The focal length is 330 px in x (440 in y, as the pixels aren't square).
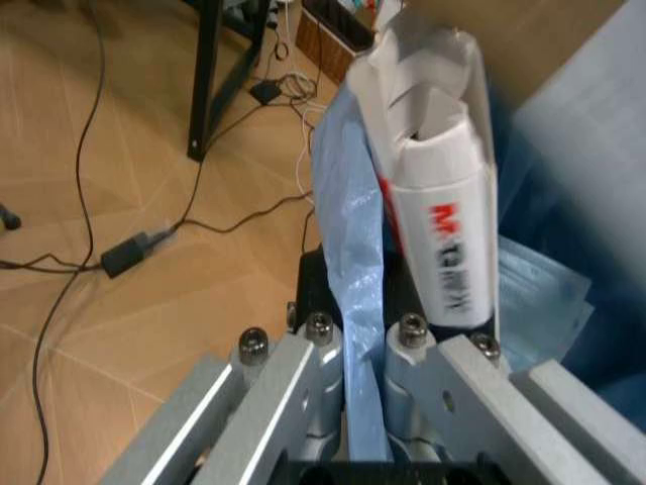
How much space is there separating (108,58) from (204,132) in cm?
55.6

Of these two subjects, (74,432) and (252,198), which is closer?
(74,432)

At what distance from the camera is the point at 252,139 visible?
1381 millimetres

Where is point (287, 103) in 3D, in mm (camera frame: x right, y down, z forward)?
(-176, -516, 1623)

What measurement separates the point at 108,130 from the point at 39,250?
41.5 cm

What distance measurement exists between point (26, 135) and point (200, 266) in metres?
0.610

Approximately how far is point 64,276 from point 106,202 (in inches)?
8.47

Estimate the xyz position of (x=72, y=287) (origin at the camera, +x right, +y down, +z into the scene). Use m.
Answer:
(-0.636, 0.087, 0.817)

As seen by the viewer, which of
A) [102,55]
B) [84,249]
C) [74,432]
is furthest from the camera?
[102,55]

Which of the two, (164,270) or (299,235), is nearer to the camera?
(164,270)

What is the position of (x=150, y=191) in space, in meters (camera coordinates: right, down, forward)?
(-0.557, -0.123, 1.052)

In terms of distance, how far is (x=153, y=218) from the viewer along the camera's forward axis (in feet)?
3.307

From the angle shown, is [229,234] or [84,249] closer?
[84,249]

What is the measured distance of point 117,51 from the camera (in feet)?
4.402

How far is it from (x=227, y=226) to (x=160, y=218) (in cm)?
20.4

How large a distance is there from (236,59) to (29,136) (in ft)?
3.091

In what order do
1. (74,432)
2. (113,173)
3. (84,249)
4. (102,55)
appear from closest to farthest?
1. (74,432)
2. (84,249)
3. (113,173)
4. (102,55)

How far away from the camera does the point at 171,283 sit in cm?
92.3

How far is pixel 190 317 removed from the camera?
0.895 metres

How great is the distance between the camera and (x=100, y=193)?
98.0 cm

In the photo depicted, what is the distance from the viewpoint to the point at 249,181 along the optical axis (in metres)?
1.250

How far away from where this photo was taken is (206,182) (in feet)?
3.817

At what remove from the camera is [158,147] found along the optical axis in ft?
3.813
